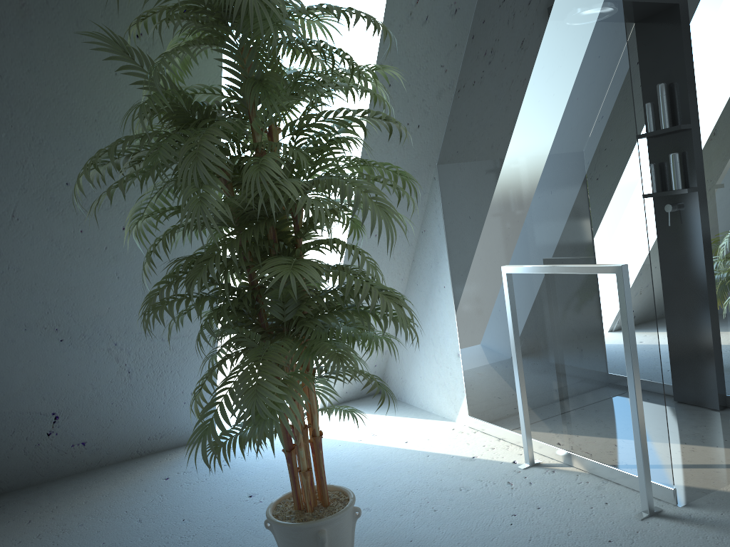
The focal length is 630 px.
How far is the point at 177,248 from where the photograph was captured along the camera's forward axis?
2.82m

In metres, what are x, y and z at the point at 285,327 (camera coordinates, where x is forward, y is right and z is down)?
(1.84, -0.23, 0.16)

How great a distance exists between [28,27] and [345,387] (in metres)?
2.65

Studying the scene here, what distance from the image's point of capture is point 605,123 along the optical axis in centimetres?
221

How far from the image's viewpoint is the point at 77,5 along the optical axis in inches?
81.7

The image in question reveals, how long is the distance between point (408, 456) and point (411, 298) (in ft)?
3.15

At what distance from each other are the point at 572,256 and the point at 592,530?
0.98 m

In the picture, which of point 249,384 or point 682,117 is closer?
point 249,384

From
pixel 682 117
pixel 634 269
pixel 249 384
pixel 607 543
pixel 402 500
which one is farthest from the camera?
pixel 682 117

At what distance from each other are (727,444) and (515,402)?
0.87m

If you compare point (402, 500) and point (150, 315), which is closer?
point (150, 315)

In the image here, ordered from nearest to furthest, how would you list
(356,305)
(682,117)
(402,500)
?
(356,305)
(402,500)
(682,117)

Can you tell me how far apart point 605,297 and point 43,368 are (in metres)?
2.45

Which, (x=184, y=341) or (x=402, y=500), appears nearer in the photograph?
(x=402, y=500)

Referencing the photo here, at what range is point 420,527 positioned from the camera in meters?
2.29

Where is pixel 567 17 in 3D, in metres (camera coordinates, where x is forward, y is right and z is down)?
(2.28, 0.73, -0.93)

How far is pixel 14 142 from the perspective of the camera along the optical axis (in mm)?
2249

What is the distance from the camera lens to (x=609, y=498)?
2303 millimetres

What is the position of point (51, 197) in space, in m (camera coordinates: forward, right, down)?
(2.43, -1.20, -0.29)

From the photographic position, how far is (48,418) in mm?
3084

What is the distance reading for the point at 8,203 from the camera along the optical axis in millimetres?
2369

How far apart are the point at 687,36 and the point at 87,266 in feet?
9.46

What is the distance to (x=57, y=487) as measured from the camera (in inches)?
127
